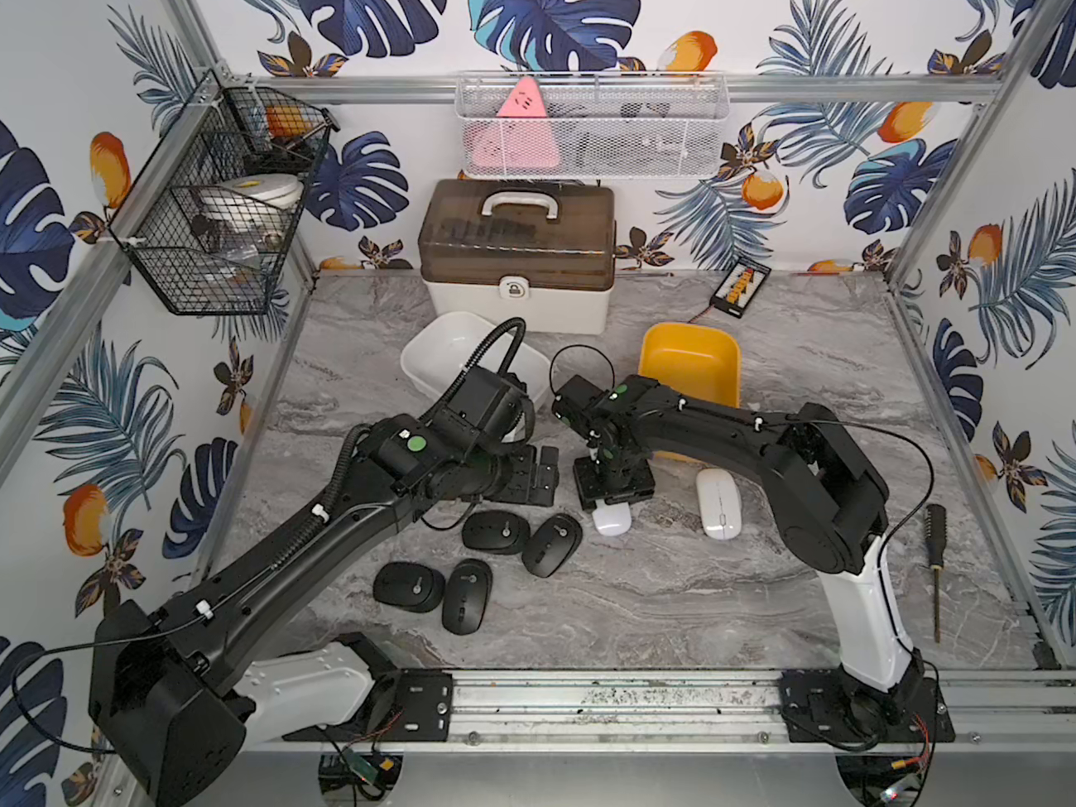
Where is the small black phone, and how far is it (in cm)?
(742, 285), 119.9 cm
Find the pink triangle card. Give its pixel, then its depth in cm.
(520, 138), 88.5 cm
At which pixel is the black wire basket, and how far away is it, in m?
(209, 229), 0.957 m
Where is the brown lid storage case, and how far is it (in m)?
(519, 254), 0.984 m
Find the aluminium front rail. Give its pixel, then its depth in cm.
(494, 709), 77.2 cm
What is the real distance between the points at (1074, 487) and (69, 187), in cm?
127.0
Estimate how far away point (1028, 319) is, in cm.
91.3
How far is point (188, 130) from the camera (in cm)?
85.9
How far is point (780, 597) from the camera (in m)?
0.853
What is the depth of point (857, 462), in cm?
56.2
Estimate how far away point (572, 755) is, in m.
0.734
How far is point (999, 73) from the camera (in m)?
0.935
